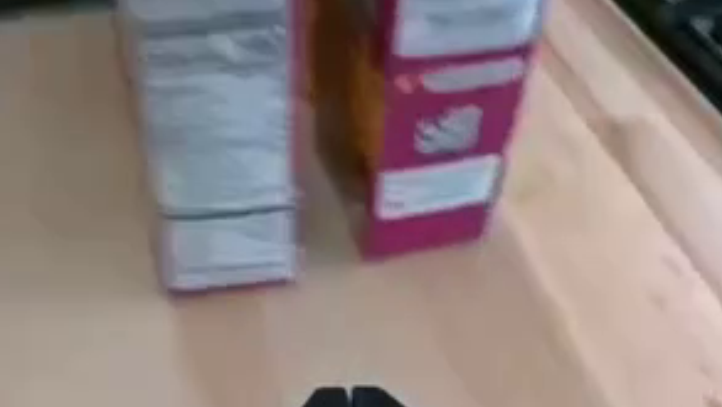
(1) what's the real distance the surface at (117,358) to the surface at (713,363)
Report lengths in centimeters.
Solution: The distance is about 32.0 cm.
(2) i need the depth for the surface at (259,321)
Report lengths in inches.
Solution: Roughly 9.5 in from the viewpoint.
